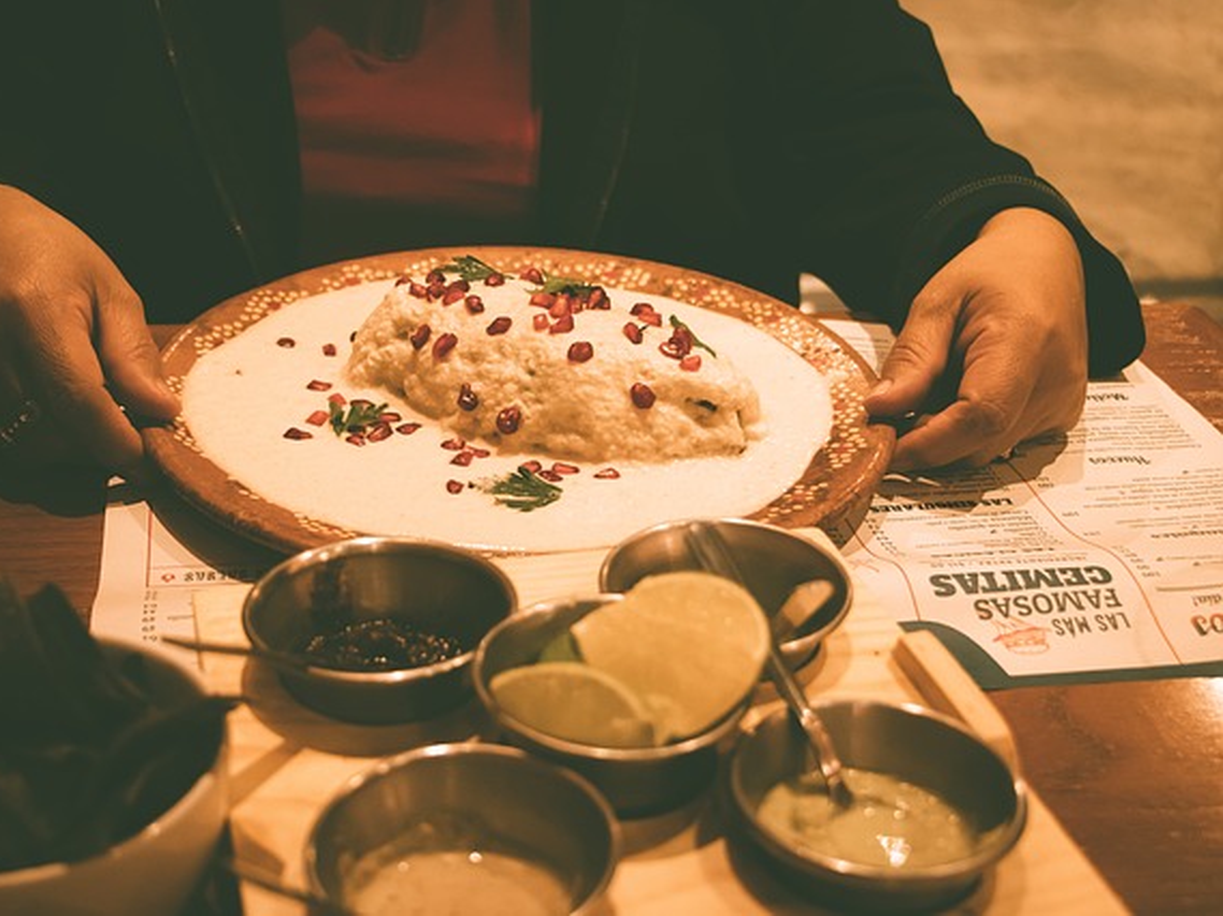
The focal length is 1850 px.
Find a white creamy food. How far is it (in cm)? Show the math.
Position in the image: (454, 469)
Edges: (183, 418), (815, 450)
Size in the image = √((815 - 183)² + (450 - 418)²) = 633 px
True size ≈ 24.6 cm
Distance = focal length · true size / size in the image = 1850 · 24.6 / 633 = 71.9 cm
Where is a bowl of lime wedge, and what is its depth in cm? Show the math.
Position in the image: (628, 684)
Edges: (482, 702), (761, 667)
Size in the image = √((761 - 482)² + (702 - 667)²) = 281 px
True size ≈ 7.4 cm
Distance = focal length · true size / size in the image = 1850 · 7.4 / 281 = 48.7 cm
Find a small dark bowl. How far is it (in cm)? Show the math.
Position in the image: (379, 596)
Edges: (243, 628), (510, 613)
Size in the image = √((510 - 243)² + (628 - 613)²) = 267 px
True size ≈ 7.8 cm
Distance = focal length · true size / size in the image = 1850 · 7.8 / 267 = 54.0 cm
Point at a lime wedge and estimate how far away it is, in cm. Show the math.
Position in the image: (680, 648)
Edges: (572, 631), (766, 656)
Size in the image = √((766 - 572)² + (656 - 631)²) = 196 px
True size ≈ 5.2 cm
Distance = focal length · true size / size in the image = 1850 · 5.2 / 196 = 49.1 cm
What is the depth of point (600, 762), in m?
0.467
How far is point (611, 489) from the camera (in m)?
0.705
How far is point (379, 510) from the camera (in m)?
0.673
